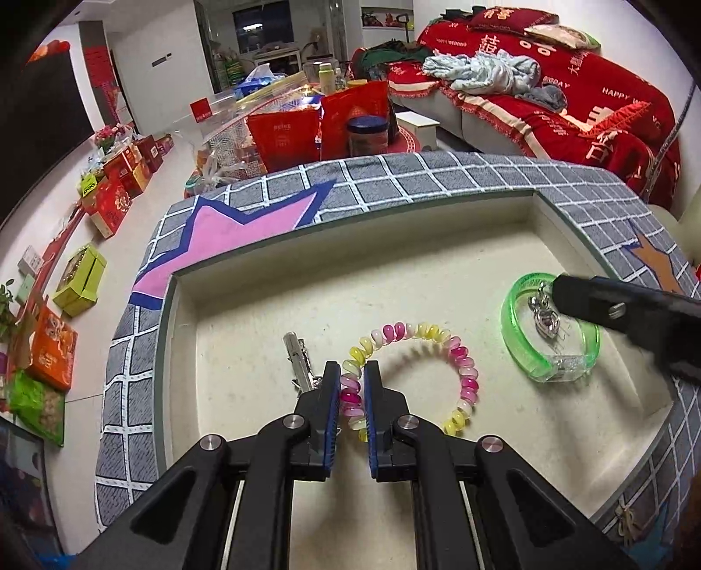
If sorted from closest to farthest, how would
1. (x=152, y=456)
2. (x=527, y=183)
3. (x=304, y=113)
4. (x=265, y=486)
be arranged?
(x=265, y=486)
(x=152, y=456)
(x=527, y=183)
(x=304, y=113)

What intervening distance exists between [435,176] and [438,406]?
0.23m

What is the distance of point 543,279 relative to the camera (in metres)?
0.15

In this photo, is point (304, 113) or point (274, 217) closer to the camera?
point (274, 217)

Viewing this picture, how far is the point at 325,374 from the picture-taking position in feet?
0.36

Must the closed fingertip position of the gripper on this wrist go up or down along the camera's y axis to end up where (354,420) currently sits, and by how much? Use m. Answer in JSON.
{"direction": "down", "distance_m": 0.019}

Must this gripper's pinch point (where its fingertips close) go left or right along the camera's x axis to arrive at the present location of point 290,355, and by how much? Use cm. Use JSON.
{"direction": "left", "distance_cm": 3.4}

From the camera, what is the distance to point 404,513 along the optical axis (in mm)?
95

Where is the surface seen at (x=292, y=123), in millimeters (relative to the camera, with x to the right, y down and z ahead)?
(-127, -365, 463)

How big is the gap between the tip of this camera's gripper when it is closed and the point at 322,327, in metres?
0.04

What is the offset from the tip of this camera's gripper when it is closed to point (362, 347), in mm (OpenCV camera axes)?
(5, -9, 16)

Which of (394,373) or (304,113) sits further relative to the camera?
(304,113)

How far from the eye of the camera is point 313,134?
1.564ft

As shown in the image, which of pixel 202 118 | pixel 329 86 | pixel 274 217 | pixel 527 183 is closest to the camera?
pixel 274 217

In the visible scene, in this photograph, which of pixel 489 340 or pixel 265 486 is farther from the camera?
pixel 489 340

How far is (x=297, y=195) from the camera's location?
0.810 ft

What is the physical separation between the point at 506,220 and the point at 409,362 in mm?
145

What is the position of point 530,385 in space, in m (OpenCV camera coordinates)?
(0.100, 0.048, 0.124)

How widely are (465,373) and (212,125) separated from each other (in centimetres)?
76.9

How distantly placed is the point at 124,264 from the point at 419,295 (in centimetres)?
161.8

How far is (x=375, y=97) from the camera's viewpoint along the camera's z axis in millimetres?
528

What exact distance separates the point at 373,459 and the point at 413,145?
867mm

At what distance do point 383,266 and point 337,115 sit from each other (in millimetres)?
489

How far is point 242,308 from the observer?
168 mm

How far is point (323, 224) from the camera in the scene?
6.37 inches

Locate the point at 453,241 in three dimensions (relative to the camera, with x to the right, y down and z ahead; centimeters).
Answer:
(7.3, -4.3, 18.6)

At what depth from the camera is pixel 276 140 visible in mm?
495
